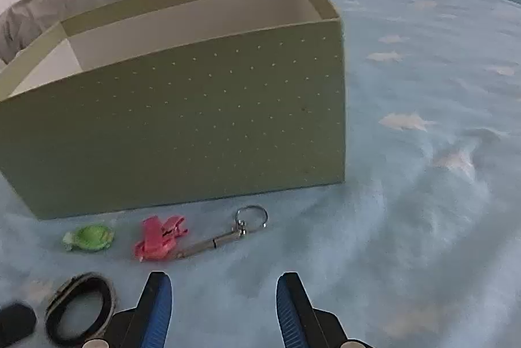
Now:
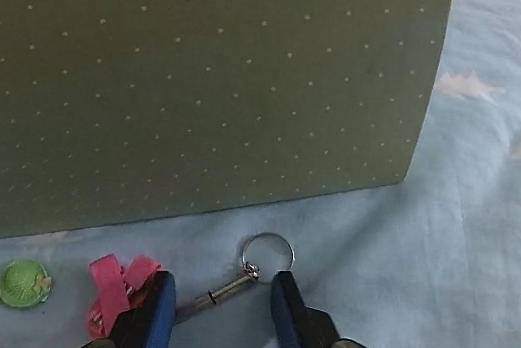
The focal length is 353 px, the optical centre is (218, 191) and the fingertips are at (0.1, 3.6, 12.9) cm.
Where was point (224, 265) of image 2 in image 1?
[224, 224]
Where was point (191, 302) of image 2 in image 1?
[200, 244]
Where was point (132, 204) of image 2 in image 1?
[169, 193]
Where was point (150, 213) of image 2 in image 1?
[180, 199]
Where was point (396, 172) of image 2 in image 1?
[336, 173]
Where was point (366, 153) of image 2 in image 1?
[312, 160]
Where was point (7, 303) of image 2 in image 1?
[81, 248]
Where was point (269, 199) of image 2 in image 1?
[256, 190]
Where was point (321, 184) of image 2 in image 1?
[288, 180]
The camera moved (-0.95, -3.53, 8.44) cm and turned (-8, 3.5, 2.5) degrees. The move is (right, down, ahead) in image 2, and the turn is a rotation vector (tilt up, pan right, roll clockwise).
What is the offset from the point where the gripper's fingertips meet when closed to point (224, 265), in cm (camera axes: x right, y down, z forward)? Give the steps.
Same point in image 1: (224, 224)
Lens distortion: small
With the camera's turn undone = (224, 224) rotated by (8, -3.5, -2.5) degrees = (203, 175)
Parallax in y = 175 - 265 = -90 px
Pixels from centre = 175 - 191 = -16 px
Depth = (focal length × move down - pixels from centre × move ahead) / parallax = (353 × (-3.53) - (-16) × 8.44) / (-90) = (-1246.09 - (-135.04)) / (-90) = -1111.05 / (-90) = 12.3 cm
Right of the camera = (x - centre x) × depth / focal length = (224 - 218) × 12.3 / 353 = 0.2 cm
Down from the camera = (y - centre y) × depth / focal length = (265 - 191) × 12.3 / 353 = 2.6 cm
From the fingertips = (right, down, depth) - fingertips = (0.2, 2.6, 12.3) - (0.1, 3.6, 12.9) = (0.1, -1.0, -0.6) cm
Would closing now pinch that exact spot? maybe
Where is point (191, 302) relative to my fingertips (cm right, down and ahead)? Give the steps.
Same point in image 1: (200, 244)
Lens distortion: small
With the camera's turn undone = (200, 244) rotated by (8, -3.5, -2.5) degrees = (180, 196)
Parallax in y = 196 - 302 = -106 px
Pixels from centre = 196 - 191 = 5 px
Depth = (focal length × move down - pixels from centre × move ahead) / parallax = (353 × (-3.53) - 5 × 8.44) / (-106) = (-1246.09 - 42.2) / (-106) = -1288.29 / (-106) = 12.2 cm
Right of the camera ≈ -1.0 cm
Down from the camera ≈ 4.0 cm
From the fingertips = (right, down, depth) - fingertips = (-1.0, 4.0, 12.2) - (0.1, 3.6, 12.9) = (-1.1, 0.4, -0.7) cm
Would closing now pinch that exact spot? yes
